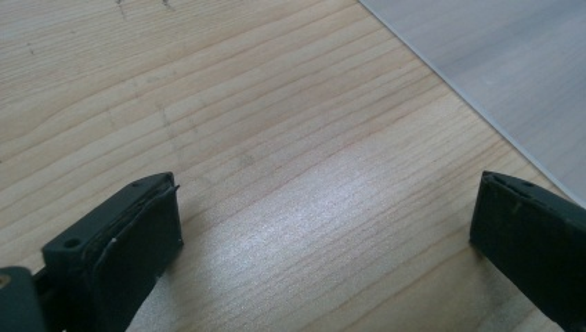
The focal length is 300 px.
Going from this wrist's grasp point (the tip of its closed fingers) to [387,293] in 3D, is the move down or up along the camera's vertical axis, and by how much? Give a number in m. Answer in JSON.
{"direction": "down", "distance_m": 0.033}

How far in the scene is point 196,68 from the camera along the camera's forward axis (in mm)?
131

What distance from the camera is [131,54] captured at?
0.14 m

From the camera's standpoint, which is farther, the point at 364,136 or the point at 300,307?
the point at 364,136

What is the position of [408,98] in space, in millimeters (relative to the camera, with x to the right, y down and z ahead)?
(48, -28, 125)

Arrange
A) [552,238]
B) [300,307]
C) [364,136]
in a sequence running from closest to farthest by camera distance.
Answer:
[552,238] → [300,307] → [364,136]

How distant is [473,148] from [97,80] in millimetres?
158

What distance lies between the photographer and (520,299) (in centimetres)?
9.3

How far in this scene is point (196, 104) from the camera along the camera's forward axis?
0.405 feet

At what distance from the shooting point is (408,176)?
11.1 centimetres

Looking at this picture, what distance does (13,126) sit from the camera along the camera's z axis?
119 mm

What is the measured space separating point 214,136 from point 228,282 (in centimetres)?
5.5

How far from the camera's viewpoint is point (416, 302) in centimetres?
9.3

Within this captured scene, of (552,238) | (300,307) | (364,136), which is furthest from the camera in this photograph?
(364,136)

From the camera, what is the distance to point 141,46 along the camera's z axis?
13.7 centimetres

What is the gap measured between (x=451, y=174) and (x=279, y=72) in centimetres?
8.1

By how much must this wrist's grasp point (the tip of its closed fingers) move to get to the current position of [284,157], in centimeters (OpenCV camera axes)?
(-1.3, -1.1, 0.0)

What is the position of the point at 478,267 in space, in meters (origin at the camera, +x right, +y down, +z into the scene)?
(0.061, 0.033, 0.097)

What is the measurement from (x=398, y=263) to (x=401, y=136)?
49mm

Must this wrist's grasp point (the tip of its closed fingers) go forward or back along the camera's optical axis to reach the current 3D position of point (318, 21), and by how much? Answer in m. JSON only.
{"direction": "forward", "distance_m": 0.030}

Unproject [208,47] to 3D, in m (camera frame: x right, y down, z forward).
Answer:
(-0.039, -0.054, 0.137)

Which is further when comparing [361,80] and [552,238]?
[361,80]

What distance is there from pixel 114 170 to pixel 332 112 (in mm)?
87

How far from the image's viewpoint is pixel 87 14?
14.6 cm

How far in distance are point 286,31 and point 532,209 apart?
0.12 m

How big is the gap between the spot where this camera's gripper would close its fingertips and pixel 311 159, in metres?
0.01

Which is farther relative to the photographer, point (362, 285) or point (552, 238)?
point (362, 285)
